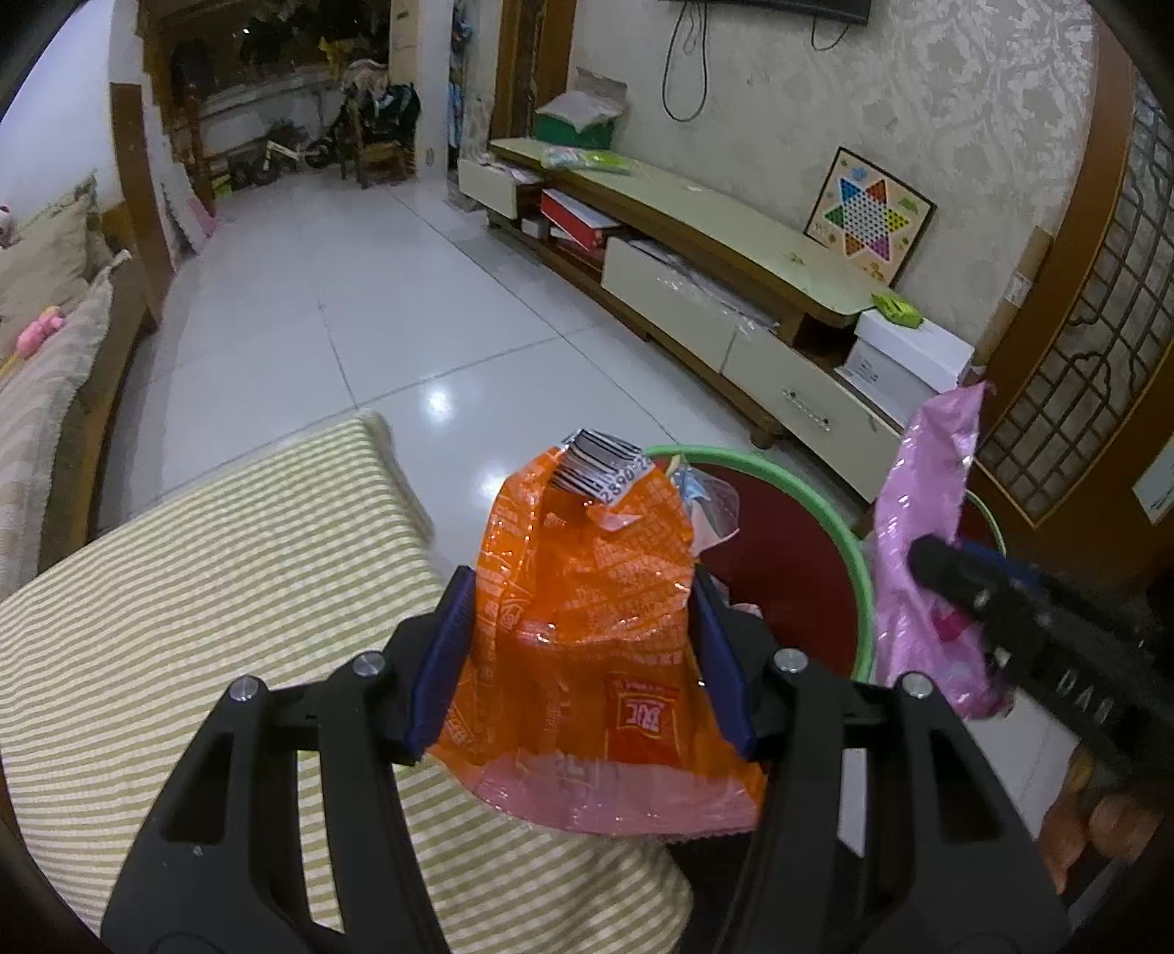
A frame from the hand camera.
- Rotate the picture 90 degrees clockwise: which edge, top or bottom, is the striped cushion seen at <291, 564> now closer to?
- Top.
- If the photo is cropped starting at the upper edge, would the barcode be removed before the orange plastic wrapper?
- Yes.
